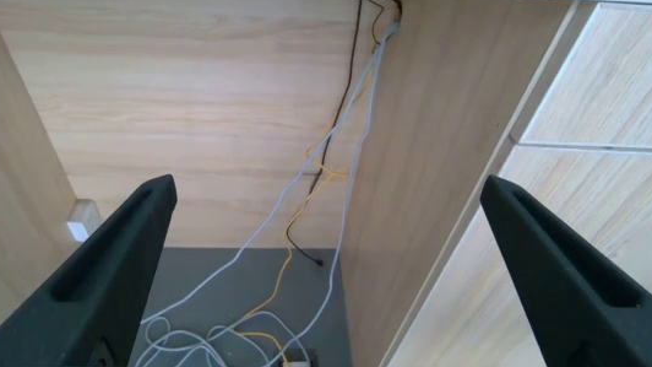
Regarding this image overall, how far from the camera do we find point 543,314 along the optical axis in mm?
105

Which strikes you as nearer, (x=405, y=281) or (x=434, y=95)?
(x=434, y=95)

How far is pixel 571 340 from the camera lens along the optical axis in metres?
0.095

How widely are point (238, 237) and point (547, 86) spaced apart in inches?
37.29

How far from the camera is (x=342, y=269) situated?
1.151 metres

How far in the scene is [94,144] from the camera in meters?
0.921

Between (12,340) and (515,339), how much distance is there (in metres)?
0.732

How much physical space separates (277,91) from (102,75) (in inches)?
13.78

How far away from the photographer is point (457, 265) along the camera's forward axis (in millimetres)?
520

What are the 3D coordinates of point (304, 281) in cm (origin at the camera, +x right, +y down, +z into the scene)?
(-6.3, 27.3, 113.0)

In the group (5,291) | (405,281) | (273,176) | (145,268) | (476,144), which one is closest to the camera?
(145,268)

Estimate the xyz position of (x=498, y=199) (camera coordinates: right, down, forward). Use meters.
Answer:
(0.052, 0.005, 0.131)

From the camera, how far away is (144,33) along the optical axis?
770 mm

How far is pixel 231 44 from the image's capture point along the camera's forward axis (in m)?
0.797

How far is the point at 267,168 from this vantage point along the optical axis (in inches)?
39.47

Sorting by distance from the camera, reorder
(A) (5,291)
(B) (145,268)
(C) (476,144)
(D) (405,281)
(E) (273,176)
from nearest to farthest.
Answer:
1. (B) (145,268)
2. (C) (476,144)
3. (D) (405,281)
4. (A) (5,291)
5. (E) (273,176)

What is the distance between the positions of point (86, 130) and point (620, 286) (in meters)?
1.009

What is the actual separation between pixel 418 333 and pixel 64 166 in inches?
33.97

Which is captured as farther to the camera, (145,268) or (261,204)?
(261,204)

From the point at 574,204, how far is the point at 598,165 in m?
0.054

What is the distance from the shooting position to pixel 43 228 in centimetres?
85.6

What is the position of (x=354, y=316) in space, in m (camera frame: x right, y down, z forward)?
(0.066, 0.322, 0.994)
